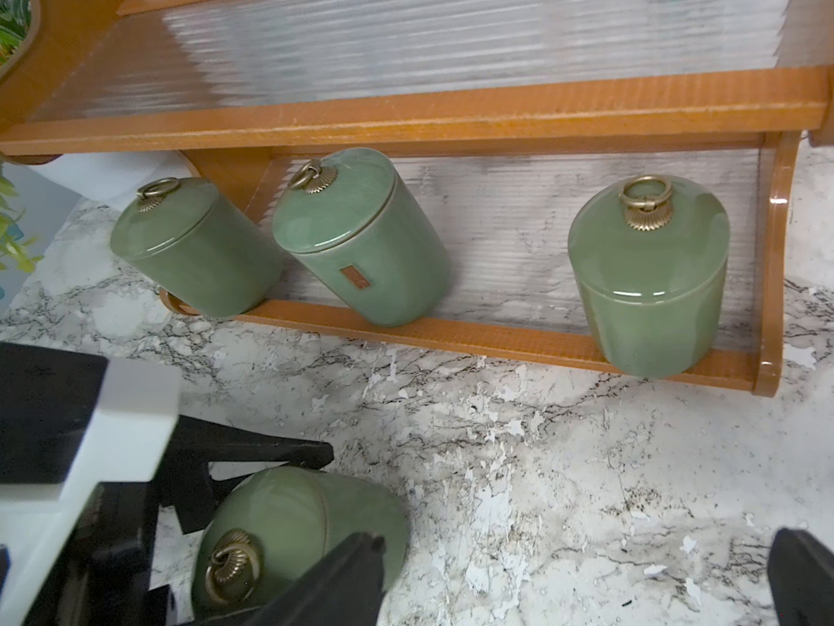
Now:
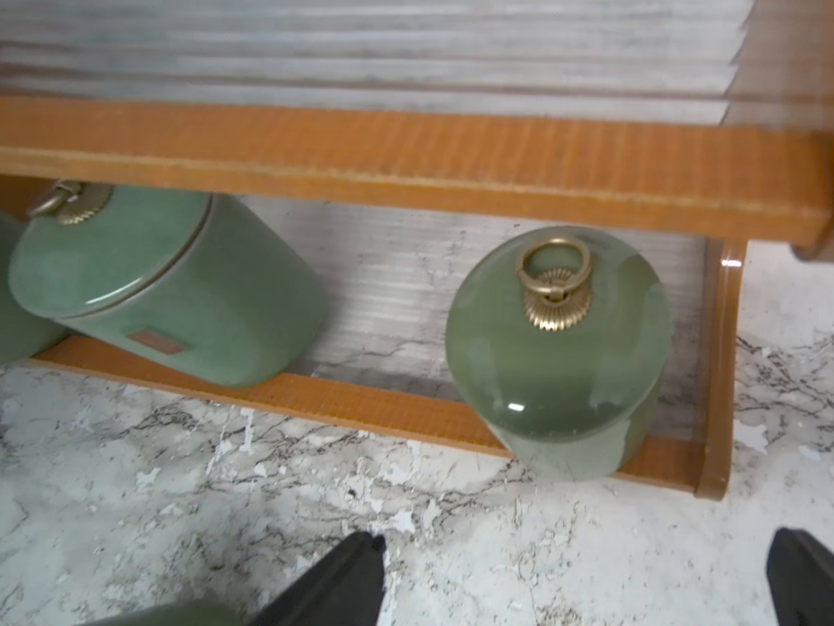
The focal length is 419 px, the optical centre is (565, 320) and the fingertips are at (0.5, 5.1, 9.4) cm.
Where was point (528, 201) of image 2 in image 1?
[644, 119]
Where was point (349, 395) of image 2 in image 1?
[474, 330]
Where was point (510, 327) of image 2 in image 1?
[613, 234]
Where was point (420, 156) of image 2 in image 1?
[577, 101]
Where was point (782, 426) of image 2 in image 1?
[828, 348]
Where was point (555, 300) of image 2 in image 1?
[647, 210]
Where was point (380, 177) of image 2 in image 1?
[555, 115]
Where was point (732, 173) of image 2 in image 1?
[767, 90]
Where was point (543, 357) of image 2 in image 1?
[637, 251]
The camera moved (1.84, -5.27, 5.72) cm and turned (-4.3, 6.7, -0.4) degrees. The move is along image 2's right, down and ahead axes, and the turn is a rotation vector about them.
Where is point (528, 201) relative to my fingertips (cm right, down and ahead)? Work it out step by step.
Same point in image 1: (644, 119)
Lens distortion: small, but non-square pixels can throw off triangulation
Depth ≈ 8.5 cm
Right of the camera ≈ -0.8 cm
Down from the camera ≈ -2.2 cm
From the fingertips = (right, down, depth) − fingertips = (-0.8, -2.2, 8.5) − (0.5, 5.1, 9.4) = (-1.3, -7.3, -0.9) cm
Between the fingers? no
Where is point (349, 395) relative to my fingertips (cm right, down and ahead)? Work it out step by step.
Same point in image 1: (474, 330)
Lens distortion: small
Corrected for the turn = (474, 330) rotated by (4.3, -6.7, 0.4) degrees = (421, 297)
Disparity in y = 297 − 395 = -98 px
Pixels from centre = 297 − 320 = -23 px
Depth = (focal length × move down − pixels from centre × move ahead) ÷ disparity = (419 × (-5.27) − (-23) × 5.72) ÷ (-98) = (-2208.13 − (-131.56)) ÷ (-98) = -2076.57 ÷ (-98) = 21.2 cm
Right of the camera ≈ -11.0 cm
Down from the camera ≈ 3.6 cm
From the fingertips = (right, down, depth) − fingertips = (-11.0, 3.6, 21.2) − (0.5, 5.1, 9.4) = (-11.5, -1.5, 11.8) cm
Between the fingers? no
